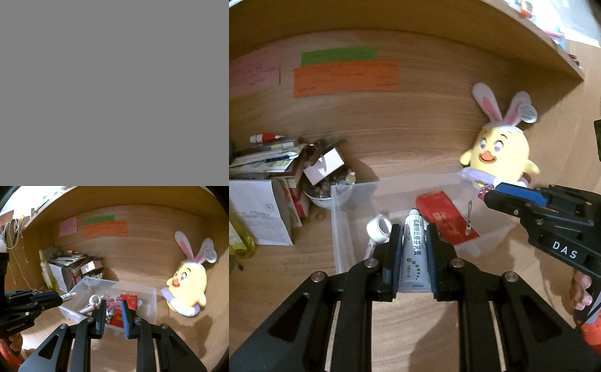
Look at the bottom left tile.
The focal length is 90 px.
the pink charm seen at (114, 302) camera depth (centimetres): 14
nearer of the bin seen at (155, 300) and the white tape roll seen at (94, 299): bin
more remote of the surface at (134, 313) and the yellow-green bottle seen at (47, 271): yellow-green bottle seen at (47, 271)
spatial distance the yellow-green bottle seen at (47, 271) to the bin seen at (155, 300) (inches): 17
